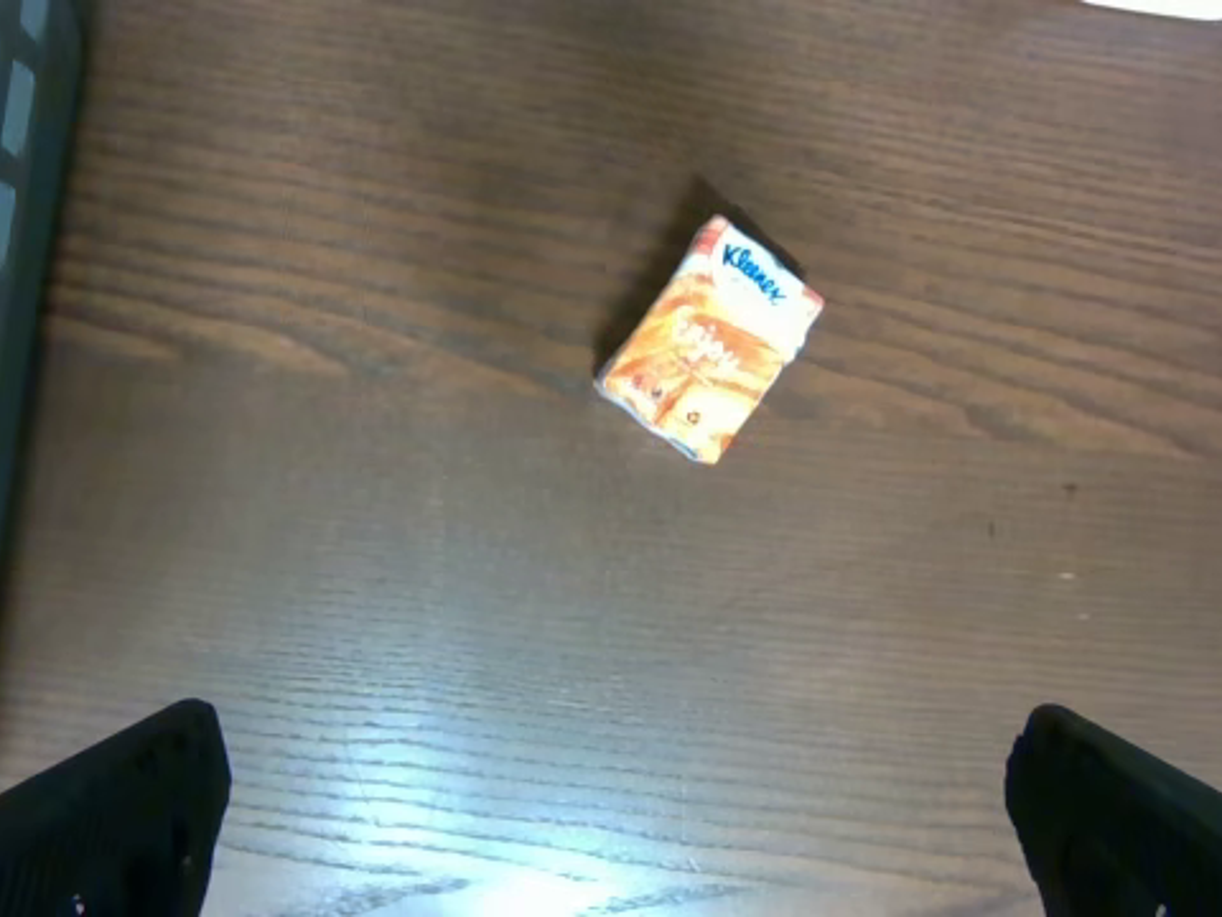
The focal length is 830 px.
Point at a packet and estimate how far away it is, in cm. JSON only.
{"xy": [711, 347], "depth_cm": 28.9}
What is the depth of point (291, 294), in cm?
30.2
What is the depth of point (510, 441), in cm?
31.1
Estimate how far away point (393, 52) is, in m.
0.308
